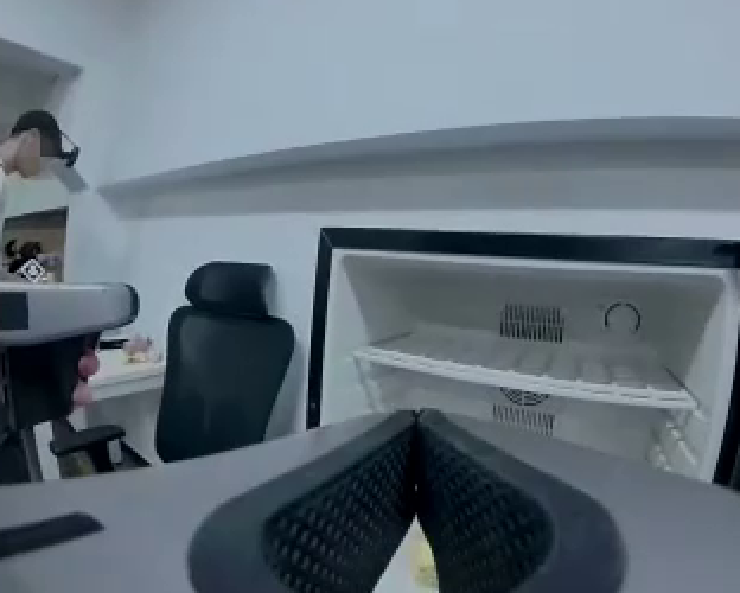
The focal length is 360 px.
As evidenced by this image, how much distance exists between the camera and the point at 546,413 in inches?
17.53

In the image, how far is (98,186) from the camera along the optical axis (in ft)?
5.12

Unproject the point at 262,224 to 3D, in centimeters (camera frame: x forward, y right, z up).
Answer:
(111.7, -34.6, 22.4)

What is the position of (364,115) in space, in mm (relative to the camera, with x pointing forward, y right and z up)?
(771, -22, 421)

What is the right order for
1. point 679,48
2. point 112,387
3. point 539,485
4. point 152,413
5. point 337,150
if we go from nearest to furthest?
point 539,485, point 679,48, point 337,150, point 112,387, point 152,413

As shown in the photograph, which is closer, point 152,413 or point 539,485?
point 539,485

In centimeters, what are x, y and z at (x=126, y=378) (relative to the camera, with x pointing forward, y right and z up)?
(108.3, -78.9, -28.0)

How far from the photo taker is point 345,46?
0.80m

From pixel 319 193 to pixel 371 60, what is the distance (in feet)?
1.29

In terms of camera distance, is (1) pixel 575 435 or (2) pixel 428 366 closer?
(2) pixel 428 366

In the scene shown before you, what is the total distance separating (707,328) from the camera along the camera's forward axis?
0.710ft

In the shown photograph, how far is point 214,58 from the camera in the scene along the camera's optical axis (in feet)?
3.53

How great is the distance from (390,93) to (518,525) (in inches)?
33.11

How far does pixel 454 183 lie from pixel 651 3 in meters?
0.59

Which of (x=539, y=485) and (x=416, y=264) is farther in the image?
(x=416, y=264)

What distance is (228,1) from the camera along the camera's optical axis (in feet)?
3.47

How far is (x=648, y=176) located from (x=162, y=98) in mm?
1683

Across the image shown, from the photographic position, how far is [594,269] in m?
0.24

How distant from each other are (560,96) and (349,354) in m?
0.60

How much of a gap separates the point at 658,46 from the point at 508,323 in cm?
61.1

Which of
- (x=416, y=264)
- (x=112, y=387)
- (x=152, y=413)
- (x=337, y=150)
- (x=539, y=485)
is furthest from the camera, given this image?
(x=152, y=413)

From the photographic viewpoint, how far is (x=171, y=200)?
4.556 ft

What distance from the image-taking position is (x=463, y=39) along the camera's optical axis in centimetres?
63.9
